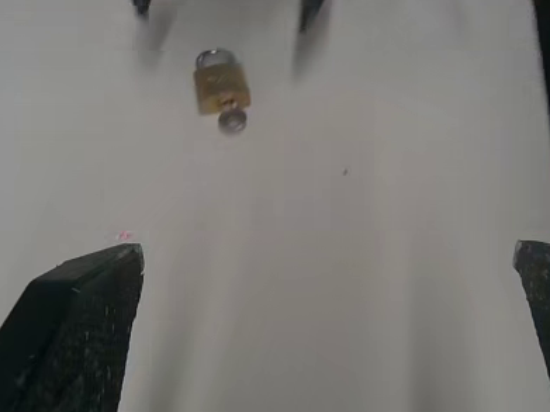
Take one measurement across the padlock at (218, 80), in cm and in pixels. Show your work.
Actual size ≈ 2.3 cm
Edges: (195, 85), (244, 76)
Size in pixels = sqrt((244 - 195)^2 + (85 - 76)^2) = 50 px
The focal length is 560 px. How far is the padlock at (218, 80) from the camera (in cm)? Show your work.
Distance from the camera = focal length * actual size / size in pixels = 560 * 2.3 / 50 = 25.8 cm
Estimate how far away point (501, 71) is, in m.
0.26
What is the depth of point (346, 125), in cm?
24.2
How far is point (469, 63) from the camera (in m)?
0.26
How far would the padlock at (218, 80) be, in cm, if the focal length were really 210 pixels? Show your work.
Distance from the camera = focal length * actual size / size in pixels = 210 * 2.3 / 50 = 9.7 cm
